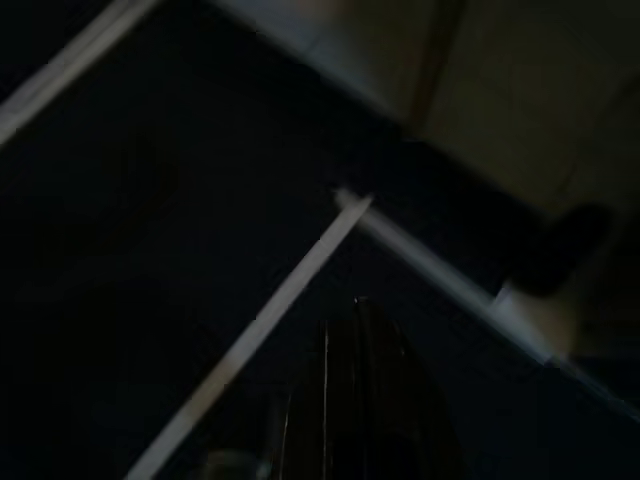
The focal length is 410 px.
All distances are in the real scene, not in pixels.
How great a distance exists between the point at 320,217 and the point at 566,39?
65.1 centimetres

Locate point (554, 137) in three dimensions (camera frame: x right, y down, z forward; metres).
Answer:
(0.460, -0.193, 0.793)

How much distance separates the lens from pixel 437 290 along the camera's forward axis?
0.63 meters

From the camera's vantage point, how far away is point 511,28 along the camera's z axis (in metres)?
0.83

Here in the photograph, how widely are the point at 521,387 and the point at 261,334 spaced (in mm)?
396

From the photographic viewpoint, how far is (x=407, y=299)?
630mm

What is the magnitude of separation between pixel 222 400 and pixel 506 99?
0.75 meters

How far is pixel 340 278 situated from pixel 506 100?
1.634 feet

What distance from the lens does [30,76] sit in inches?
29.74

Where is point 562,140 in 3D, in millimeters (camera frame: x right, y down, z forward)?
(477, -187, 794)

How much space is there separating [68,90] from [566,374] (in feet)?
3.19

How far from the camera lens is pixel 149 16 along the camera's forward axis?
78.9 cm

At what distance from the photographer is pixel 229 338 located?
0.62 metres

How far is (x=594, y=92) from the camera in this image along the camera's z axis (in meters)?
0.82

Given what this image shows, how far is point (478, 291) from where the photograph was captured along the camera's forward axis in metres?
0.63

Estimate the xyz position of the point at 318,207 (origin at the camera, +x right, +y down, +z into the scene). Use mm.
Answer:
(-3, -46, 675)

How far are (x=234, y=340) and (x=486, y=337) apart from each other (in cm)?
38.4

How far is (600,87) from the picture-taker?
826 millimetres
